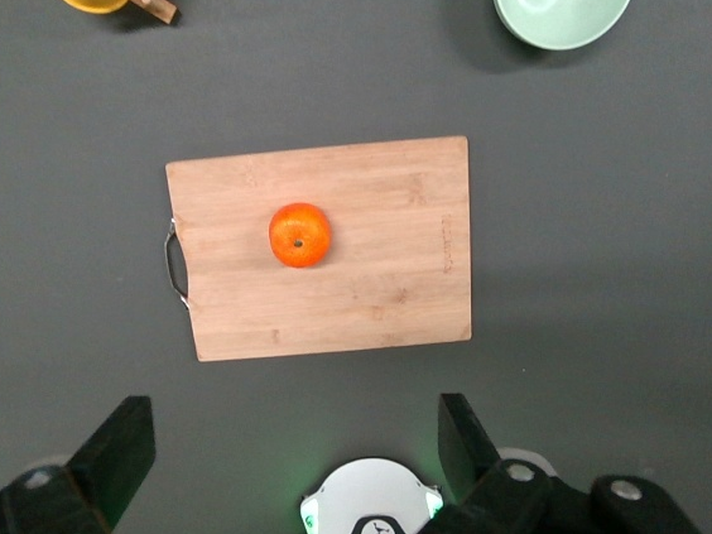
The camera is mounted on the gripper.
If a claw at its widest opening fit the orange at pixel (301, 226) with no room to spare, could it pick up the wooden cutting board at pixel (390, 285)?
No.
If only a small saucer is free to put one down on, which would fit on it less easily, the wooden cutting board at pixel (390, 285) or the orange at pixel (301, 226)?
The wooden cutting board.
